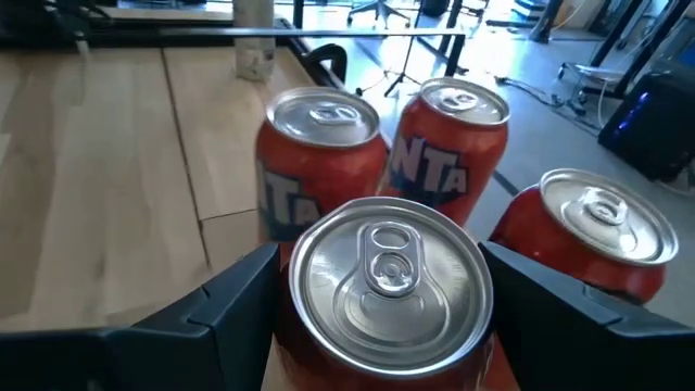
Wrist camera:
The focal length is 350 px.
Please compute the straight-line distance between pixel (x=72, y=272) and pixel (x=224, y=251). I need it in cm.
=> About 12.5 centimetres apart.
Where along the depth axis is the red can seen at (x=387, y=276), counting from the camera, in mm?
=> 91 millimetres, roughly.
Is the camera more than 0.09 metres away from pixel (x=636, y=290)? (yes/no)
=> Yes
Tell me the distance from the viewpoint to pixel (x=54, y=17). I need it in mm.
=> About 494 millimetres from the camera.
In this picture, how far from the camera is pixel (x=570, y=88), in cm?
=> Its depth is about 318.3 centimetres.
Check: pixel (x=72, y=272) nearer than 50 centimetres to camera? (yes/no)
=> Yes
